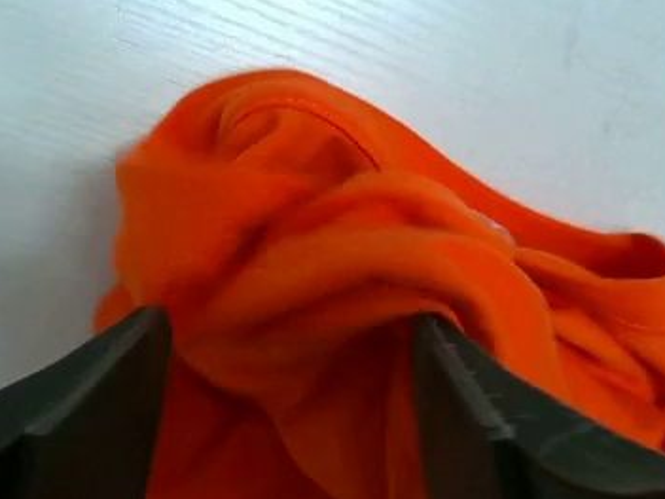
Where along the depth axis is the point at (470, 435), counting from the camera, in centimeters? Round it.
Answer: ~9 centimeters
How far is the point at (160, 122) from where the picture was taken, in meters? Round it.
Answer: ~0.20 meters
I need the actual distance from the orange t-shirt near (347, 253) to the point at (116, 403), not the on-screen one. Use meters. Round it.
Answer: ~0.05 meters
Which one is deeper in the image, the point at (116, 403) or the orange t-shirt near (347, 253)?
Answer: the orange t-shirt near (347, 253)
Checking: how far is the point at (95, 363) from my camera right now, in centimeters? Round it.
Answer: ~11 centimeters
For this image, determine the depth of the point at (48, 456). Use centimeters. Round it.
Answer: ~9 centimeters
